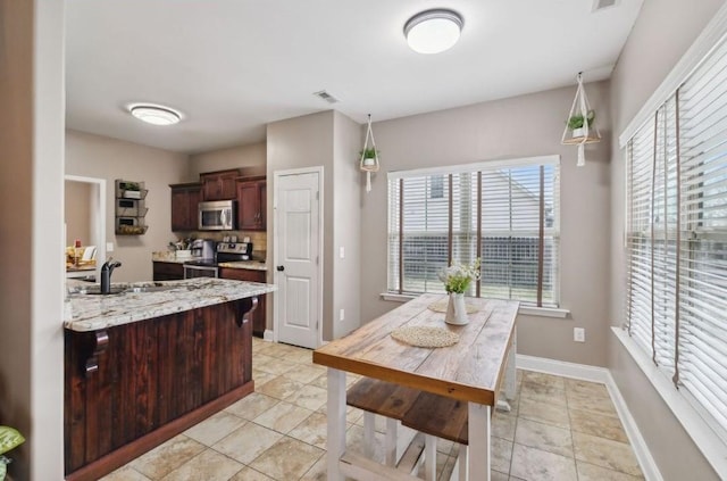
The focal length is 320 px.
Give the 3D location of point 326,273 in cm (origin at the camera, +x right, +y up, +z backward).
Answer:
(-42, -37, -367)

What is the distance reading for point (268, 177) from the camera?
4.07 meters

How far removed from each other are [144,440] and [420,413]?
171cm

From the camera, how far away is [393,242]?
3918 millimetres

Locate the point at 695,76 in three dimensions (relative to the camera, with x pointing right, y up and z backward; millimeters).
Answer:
(1416, 697, -1376)

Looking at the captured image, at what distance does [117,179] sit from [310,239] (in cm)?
342

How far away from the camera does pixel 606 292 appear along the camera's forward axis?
9.45 feet

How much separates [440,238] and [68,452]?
3297mm

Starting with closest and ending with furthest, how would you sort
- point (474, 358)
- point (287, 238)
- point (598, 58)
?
point (474, 358) → point (598, 58) → point (287, 238)

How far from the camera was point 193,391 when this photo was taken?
228 cm

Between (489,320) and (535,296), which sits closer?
(489,320)

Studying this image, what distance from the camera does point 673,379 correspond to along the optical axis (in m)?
1.54

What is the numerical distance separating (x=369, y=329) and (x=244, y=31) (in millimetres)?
2185

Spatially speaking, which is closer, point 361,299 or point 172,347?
point 172,347

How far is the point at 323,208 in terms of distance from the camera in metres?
3.68

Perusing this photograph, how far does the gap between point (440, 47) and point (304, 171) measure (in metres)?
2.06

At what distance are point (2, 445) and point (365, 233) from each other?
10.7ft

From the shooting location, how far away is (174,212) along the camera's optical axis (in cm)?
555

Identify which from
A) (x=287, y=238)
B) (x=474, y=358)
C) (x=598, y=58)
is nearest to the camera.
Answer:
(x=474, y=358)

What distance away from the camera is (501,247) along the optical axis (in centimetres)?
334

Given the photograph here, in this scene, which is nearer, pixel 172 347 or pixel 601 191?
pixel 172 347

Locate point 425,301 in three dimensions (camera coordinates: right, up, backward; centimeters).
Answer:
(50, -49, -259)

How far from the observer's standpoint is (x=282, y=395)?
2697 millimetres
